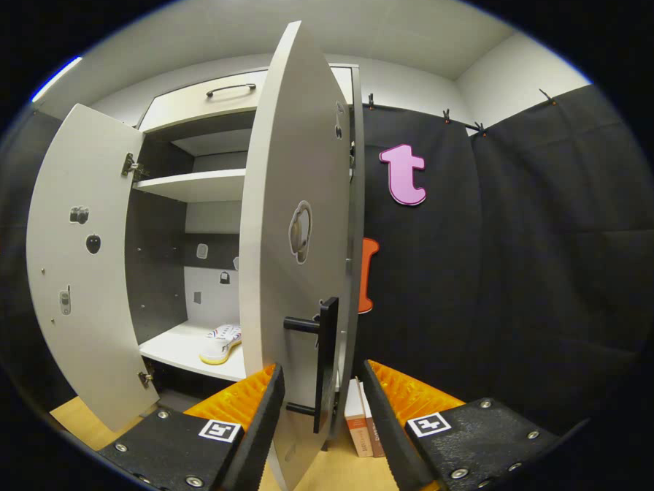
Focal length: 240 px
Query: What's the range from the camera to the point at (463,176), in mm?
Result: 802 mm
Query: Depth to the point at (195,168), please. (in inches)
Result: 24.9 in
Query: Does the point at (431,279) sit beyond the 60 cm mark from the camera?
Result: Yes
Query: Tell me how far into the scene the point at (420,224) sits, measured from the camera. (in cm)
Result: 78.4 cm
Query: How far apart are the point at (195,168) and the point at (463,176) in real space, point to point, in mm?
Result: 1003 mm
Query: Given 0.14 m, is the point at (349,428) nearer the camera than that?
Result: No
